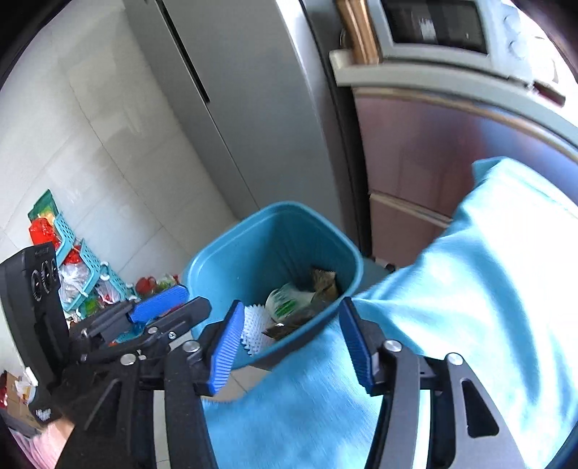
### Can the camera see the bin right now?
yes

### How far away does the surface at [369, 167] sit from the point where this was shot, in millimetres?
563 mm

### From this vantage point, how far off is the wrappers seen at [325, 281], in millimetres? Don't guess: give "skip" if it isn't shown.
329 mm

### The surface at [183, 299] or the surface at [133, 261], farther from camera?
the surface at [133, 261]

